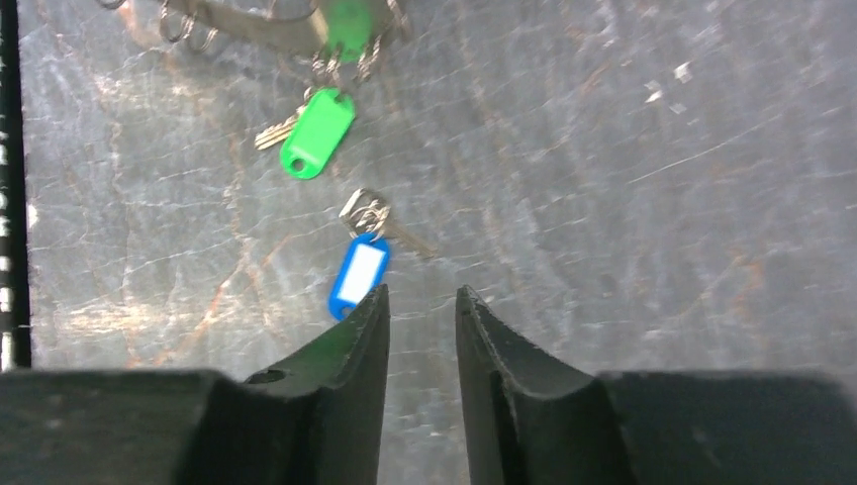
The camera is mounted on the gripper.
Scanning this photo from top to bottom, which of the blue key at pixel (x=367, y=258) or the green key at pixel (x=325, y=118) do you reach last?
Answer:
The blue key
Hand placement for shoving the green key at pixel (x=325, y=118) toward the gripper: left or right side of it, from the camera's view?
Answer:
Left
